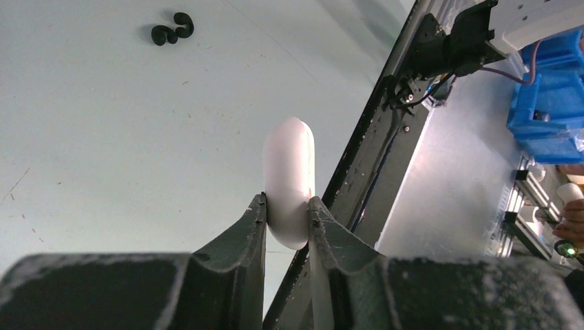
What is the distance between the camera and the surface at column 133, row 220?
about 314 millimeters
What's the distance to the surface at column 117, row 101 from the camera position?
about 306 millimeters
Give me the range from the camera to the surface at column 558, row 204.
about 858 millimeters
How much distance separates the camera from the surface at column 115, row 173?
about 306 millimeters
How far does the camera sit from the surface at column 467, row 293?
about 31 millimeters
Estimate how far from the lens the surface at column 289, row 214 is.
about 138 millimeters
